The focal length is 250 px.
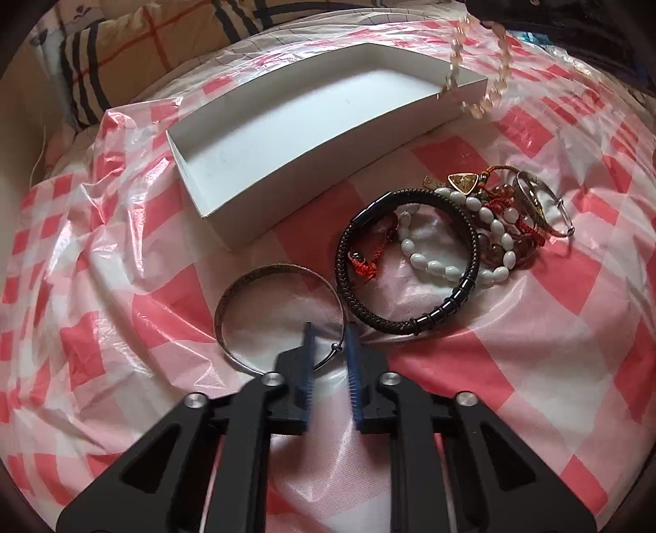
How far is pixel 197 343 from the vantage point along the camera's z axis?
11.7 cm

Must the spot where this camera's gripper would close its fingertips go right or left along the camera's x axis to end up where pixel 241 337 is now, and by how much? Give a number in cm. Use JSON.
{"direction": "left", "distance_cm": 4.4}

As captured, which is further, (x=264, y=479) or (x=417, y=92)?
(x=417, y=92)

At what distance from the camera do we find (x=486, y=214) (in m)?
0.121

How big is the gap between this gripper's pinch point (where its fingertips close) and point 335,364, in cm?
2.3

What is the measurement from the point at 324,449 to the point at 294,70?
33.4 centimetres

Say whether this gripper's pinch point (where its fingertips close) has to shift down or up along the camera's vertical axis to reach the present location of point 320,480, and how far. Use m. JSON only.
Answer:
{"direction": "down", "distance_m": 0.056}

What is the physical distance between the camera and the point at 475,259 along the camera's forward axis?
0.364 ft

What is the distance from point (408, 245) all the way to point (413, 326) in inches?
1.82

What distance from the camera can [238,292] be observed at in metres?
0.136

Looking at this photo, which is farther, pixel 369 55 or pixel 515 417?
pixel 369 55

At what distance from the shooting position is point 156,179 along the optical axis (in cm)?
21.0

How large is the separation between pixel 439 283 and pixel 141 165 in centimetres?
36.9

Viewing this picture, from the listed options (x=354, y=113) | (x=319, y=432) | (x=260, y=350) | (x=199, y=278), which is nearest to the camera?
(x=319, y=432)

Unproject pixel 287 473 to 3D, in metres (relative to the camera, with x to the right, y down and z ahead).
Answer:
(-0.017, 0.091, 0.082)

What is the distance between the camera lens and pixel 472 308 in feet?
0.360

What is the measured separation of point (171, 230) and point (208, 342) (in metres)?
0.100

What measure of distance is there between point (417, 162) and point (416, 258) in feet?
0.266

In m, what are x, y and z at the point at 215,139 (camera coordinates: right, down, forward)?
(-0.114, -0.131, 0.219)

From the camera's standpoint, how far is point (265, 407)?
0.067m

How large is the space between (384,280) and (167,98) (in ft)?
2.028

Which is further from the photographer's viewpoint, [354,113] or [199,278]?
[354,113]

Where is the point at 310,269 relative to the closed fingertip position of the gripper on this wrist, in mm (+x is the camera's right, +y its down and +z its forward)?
(-8, -33, 5)

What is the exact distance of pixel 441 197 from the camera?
0.424 feet

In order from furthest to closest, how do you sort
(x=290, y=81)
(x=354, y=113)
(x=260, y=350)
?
(x=290, y=81)
(x=354, y=113)
(x=260, y=350)

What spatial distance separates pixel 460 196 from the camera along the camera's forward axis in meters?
0.129

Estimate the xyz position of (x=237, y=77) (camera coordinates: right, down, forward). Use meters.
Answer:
(-0.165, -0.351, 0.350)
